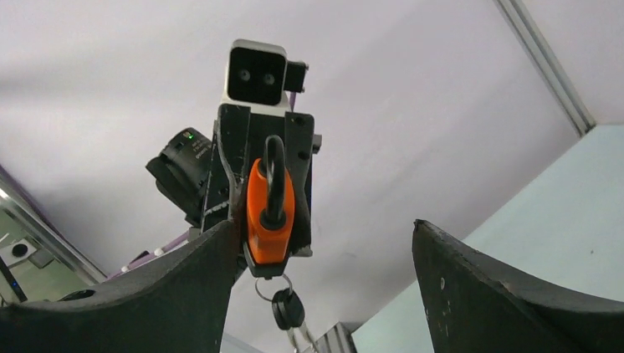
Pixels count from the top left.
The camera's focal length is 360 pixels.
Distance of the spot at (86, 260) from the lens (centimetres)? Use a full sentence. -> In camera coordinates, the spot at (86, 260) has a depth of 75.0 cm.
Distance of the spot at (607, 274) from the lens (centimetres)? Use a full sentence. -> In camera coordinates, the spot at (607, 274) has a depth of 46.8 cm.
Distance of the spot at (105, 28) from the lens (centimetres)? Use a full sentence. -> In camera coordinates, the spot at (105, 28) has a depth of 70.2 cm.
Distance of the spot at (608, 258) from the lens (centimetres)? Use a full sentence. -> In camera coordinates, the spot at (608, 258) has a depth of 48.6 cm.
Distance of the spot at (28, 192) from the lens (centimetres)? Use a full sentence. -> In camera coordinates, the spot at (28, 192) has a depth of 73.2 cm.
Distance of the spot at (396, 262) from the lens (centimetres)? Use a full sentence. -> In camera coordinates, the spot at (396, 262) has a depth of 82.5 cm.
